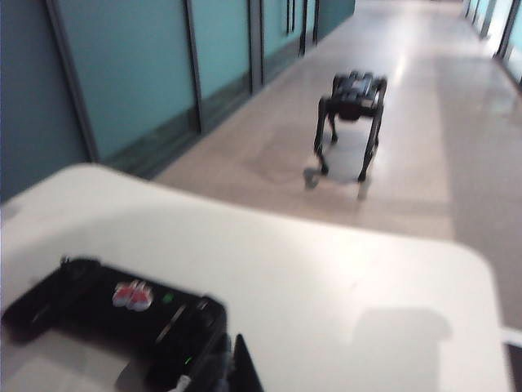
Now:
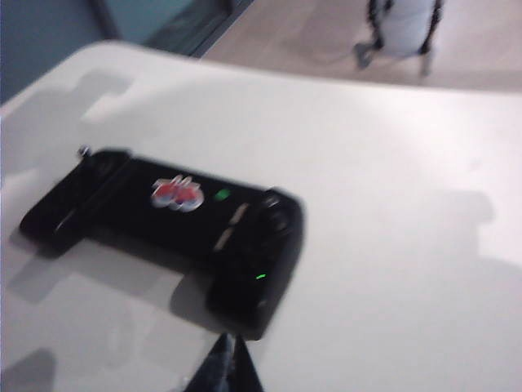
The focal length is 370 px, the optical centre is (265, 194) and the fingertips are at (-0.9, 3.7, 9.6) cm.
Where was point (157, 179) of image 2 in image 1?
[119, 283]
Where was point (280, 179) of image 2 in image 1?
[214, 287]
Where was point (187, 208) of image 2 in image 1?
[139, 308]
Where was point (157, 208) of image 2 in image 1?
[117, 307]
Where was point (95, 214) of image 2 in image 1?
[67, 308]
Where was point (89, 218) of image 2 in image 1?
[61, 311]
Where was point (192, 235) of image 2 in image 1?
[140, 328]
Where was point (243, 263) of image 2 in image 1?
[176, 350]
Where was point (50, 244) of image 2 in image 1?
[26, 332]
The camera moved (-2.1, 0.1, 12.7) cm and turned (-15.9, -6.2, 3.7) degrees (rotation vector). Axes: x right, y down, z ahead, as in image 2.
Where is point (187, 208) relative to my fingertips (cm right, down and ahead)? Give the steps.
Match in image 1: (139, 308)
Lens distortion: small
With the camera's turn undone = (139, 308) rotated by (15.9, 6.2, -3.7) degrees = (191, 206)
Shift in x = 191 - 187 = 4 px, too small to triangulate
Depth ≈ 29.5 cm
Right of the camera = (x - centre x) · depth / focal length = (187 - 265) · 29.5 / 370 = -6.2 cm
Down from the camera = (y - centre y) · depth / focal length = (208 - 194) · 29.5 / 370 = 1.1 cm
From the fingertips = (right, down, depth) - fingertips = (-6.2, 1.1, 29.5) - (-0.9, 3.7, 9.6) = (-5.3, -2.6, 19.9) cm
Between the fingers? no
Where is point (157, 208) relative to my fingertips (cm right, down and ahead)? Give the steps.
Match in image 1: (117, 307)
Lens distortion: small, but the shift is too small to rely on once the turn is undone
Depth ≈ 29.8 cm
Right of the camera = (x - centre x) · depth / focal length = (157 - 265) · 29.8 / 370 = -8.7 cm
Down from the camera = (y - centre y) · depth / focal length = (208 - 194) · 29.8 / 370 = 1.1 cm
From the fingertips = (right, down, depth) - fingertips = (-8.7, 1.1, 29.8) - (-0.9, 3.7, 9.6) = (-7.8, -2.6, 20.2) cm
Between the fingers? no
